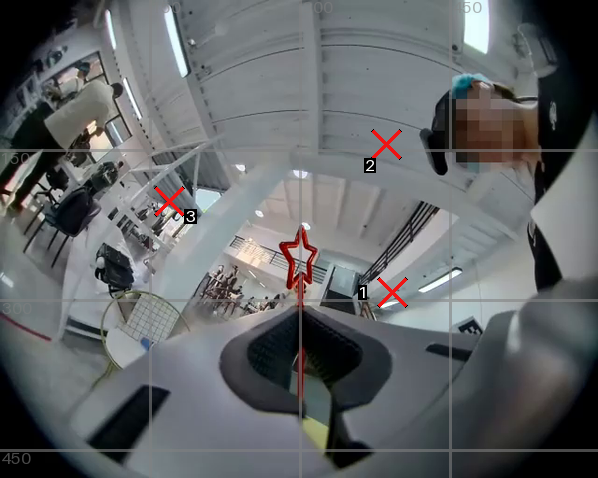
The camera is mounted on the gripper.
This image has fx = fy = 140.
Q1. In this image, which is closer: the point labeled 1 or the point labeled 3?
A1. The point labeled 3

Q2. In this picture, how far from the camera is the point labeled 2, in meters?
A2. 1.25 m

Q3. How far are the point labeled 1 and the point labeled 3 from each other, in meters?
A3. 5.38 m

